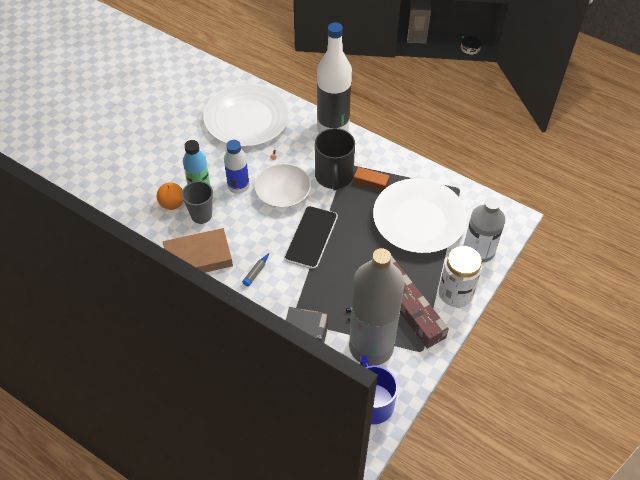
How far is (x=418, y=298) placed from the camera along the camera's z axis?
159.3cm

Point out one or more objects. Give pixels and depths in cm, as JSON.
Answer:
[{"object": "bottle", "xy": [195, 163], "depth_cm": 169.2}]

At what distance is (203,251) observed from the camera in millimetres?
1673

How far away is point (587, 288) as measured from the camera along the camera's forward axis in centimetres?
276.7

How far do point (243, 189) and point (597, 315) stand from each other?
147.6 cm

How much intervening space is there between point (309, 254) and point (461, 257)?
1.072ft

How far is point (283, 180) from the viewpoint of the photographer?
181.4 cm

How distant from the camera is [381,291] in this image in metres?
1.352

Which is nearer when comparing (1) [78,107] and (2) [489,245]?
(2) [489,245]

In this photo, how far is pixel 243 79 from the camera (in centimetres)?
200.8

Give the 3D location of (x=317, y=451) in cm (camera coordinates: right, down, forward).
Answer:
(-0.4, 31.0, 118.2)

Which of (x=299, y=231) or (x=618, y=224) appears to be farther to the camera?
(x=618, y=224)

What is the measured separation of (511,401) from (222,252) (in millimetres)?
1265

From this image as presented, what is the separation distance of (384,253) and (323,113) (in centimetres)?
59.9

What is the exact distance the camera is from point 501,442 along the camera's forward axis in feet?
8.028

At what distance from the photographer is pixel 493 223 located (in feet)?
5.237

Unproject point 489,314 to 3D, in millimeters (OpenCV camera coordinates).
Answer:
(569, 250, 2706)

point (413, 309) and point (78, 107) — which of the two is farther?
point (78, 107)
